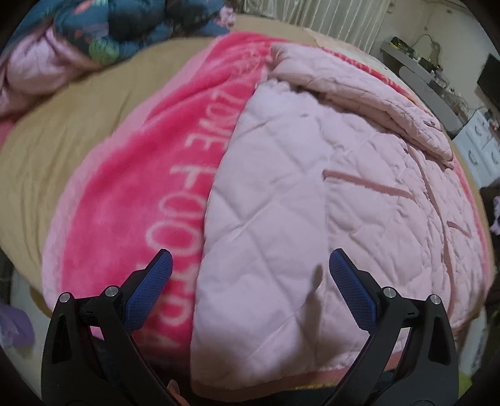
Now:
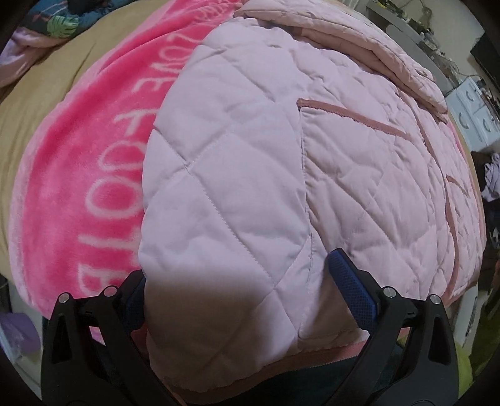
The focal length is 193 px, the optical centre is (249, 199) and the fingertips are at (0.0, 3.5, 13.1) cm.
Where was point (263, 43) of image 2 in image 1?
[295, 113]
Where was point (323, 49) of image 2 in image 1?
[344, 114]
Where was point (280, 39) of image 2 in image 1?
[308, 107]
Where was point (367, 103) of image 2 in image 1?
[377, 169]
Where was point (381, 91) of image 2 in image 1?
[391, 153]
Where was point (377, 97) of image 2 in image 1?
[387, 160]
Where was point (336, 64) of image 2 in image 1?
[354, 130]
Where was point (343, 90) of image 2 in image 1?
[359, 158]
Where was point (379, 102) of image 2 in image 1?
[389, 165]
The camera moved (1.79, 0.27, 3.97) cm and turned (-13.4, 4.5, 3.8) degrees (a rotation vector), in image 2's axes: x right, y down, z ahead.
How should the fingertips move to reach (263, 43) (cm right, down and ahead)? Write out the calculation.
In image 1: (295, 113)
Lens distortion: too large to triangulate
Depth ~ 14.5 cm
Right of the camera ~ 1.4 cm
Down from the camera ~ -15.5 cm
From the fingertips = (right, down, depth) - fingertips = (1.4, -15.5, 14.5) - (0.0, 3.5, 13.1) = (1.4, -19.0, 1.4) cm
Between the fingers? no
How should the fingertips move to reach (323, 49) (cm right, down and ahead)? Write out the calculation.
In image 1: (344, 114)
Lens distortion: too large to triangulate
Depth ~ 18.6 cm
Right of the camera ~ 10.0 cm
Down from the camera ~ -20.0 cm
From the fingertips = (right, down, depth) - fingertips = (10.0, -20.0, 18.6) - (0.0, 3.5, 13.1) = (10.0, -23.5, 5.5) cm
Between the fingers? no
